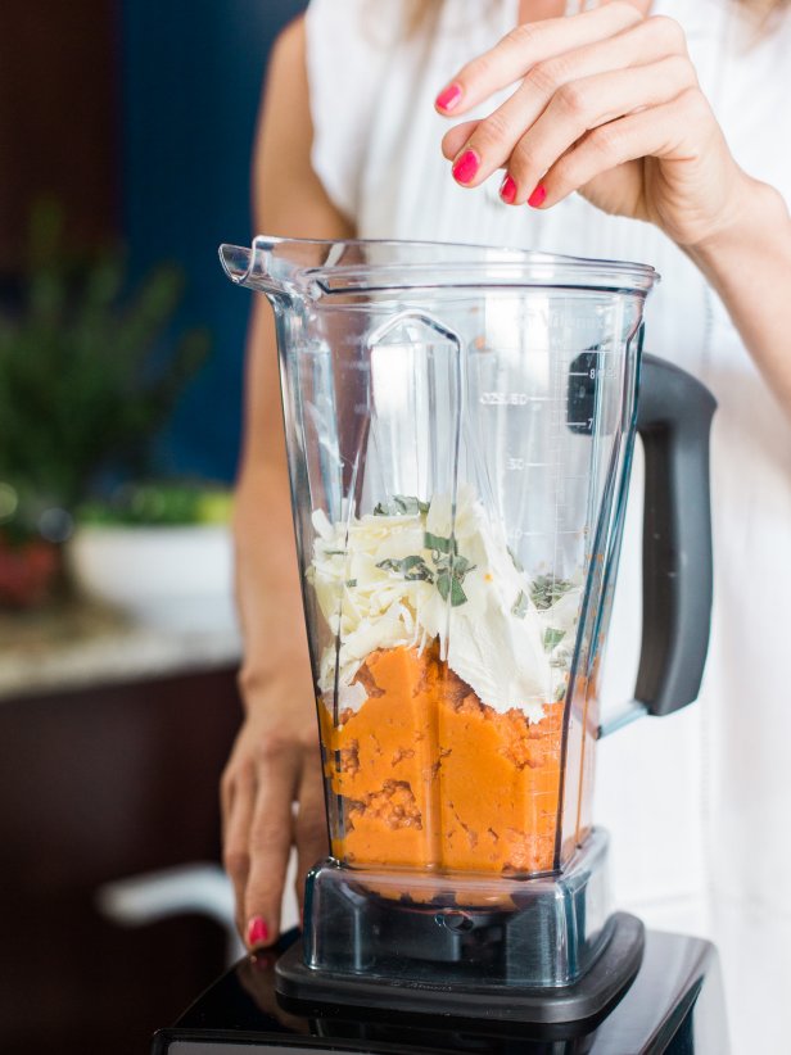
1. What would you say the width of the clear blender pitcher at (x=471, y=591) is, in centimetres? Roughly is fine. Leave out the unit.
16
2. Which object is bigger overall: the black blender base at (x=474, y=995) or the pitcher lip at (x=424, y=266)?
pitcher lip
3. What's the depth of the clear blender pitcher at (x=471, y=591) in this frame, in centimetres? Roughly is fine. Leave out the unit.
79
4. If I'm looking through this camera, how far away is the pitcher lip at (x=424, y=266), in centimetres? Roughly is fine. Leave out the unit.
78
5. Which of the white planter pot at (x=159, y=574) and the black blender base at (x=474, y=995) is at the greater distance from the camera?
white planter pot
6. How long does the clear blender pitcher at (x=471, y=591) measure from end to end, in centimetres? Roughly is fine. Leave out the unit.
29
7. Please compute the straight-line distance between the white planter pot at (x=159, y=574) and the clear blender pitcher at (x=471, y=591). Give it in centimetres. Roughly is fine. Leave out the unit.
131
